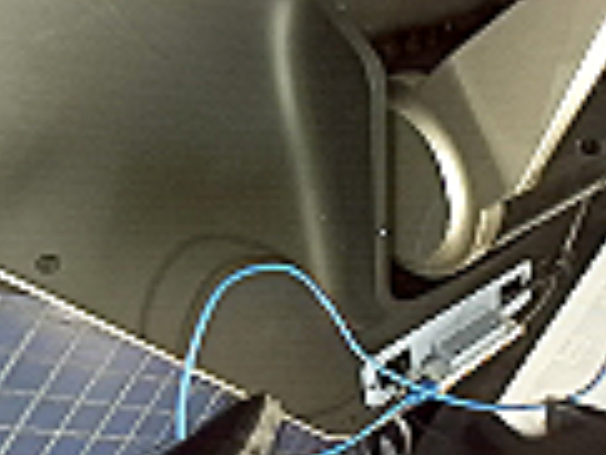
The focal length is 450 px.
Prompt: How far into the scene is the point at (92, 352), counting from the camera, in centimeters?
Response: The point at (92, 352) has a depth from the camera of 60.3 centimeters.

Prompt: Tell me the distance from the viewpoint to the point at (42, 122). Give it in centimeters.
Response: The estimated depth of the point at (42, 122) from the camera is 20.4 centimeters.

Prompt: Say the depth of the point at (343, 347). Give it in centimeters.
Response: The point at (343, 347) is at a depth of 34.3 centimeters.

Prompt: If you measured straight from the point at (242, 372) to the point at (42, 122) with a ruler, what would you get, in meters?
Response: Measured in 3D, the distance from the point at (242, 372) to the point at (42, 122) is 0.186 meters.

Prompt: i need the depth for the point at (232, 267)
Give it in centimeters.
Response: The z-distance from the camera to the point at (232, 267) is 27.3 centimeters.

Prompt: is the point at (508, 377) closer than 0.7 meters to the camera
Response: no

